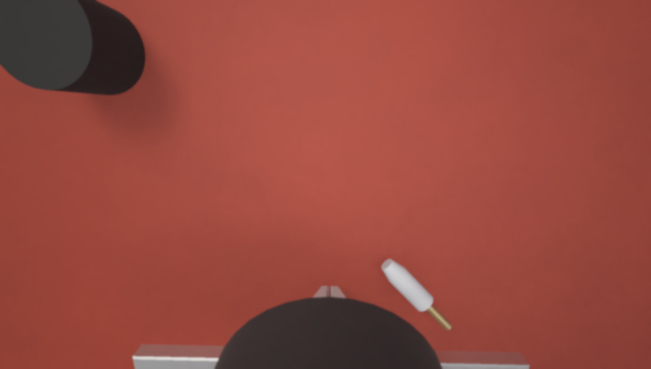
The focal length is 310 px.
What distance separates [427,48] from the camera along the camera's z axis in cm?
12.7

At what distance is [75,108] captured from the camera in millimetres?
135

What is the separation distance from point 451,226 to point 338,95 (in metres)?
0.078

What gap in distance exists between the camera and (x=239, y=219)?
0.145 m

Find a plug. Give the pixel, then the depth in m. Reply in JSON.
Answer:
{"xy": [413, 290], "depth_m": 0.141}

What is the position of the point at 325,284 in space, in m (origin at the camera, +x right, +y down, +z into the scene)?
(0.000, 0.049, 0.151)

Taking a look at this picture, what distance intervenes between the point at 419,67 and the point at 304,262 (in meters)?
0.101

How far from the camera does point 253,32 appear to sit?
127 millimetres

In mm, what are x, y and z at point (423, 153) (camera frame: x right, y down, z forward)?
(43, -14, 136)

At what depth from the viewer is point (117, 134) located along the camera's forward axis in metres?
0.137

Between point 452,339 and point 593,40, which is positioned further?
point 452,339

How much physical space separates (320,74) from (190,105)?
0.058m

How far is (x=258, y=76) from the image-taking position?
130 millimetres

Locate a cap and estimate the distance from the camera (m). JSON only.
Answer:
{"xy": [70, 46], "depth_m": 0.101}

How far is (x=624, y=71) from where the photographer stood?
0.127m

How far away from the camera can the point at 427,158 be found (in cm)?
13.7

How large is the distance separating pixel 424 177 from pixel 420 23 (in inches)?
2.48

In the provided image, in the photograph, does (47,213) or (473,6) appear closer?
(473,6)
